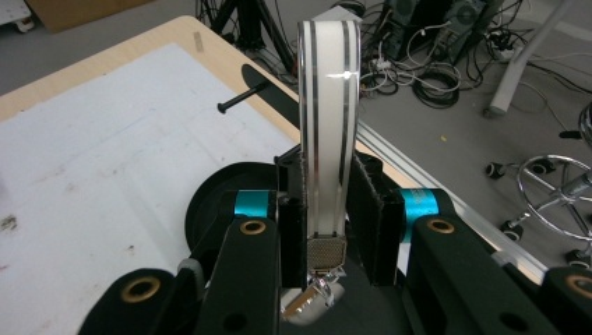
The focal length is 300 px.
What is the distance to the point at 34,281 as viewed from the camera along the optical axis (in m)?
0.328

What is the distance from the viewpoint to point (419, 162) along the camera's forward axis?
118.8 cm

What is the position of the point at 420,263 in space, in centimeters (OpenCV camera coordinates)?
(2.7, 2.0, 6.4)

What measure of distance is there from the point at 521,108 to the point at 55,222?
168.1cm

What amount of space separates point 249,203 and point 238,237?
0.75 inches

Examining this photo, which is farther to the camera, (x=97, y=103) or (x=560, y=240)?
(x=560, y=240)

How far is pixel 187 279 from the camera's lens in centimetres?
5.8

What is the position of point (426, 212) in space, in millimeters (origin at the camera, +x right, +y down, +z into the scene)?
(33, 12, 77)

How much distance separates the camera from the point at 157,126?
17.66 inches

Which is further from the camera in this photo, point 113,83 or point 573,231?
point 573,231

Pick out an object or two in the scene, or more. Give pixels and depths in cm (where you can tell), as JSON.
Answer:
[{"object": "white strap", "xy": [328, 117], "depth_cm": 9.4}, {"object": "metal clasp", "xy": [324, 254]}]

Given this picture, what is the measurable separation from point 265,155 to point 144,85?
0.800 ft

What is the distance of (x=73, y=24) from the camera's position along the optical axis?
1.549 meters

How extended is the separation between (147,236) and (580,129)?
1.056 metres

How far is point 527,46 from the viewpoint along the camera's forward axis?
137.1 cm

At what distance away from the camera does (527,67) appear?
59.64 inches

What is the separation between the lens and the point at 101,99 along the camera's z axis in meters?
0.474
